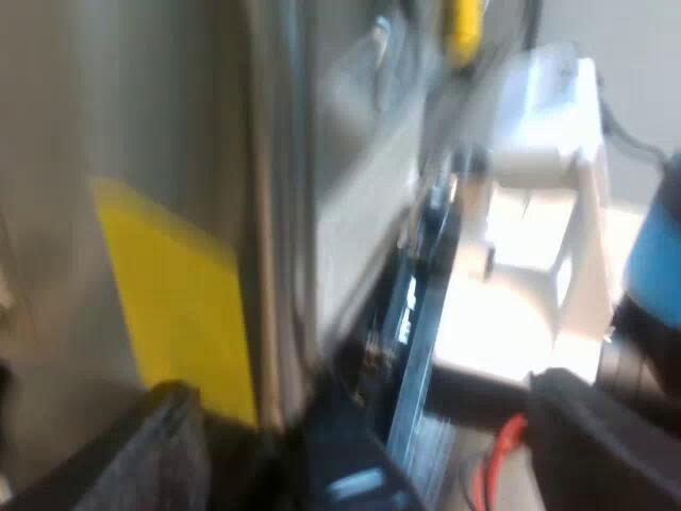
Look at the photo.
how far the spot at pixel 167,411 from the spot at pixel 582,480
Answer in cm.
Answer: 6.5 cm
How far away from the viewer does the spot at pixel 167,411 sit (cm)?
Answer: 10.2 cm
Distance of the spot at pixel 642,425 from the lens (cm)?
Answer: 9.3 cm
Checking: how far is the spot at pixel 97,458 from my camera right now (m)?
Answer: 0.088 m
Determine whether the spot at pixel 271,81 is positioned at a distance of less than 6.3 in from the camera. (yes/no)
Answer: yes
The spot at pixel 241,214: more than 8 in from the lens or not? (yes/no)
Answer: no
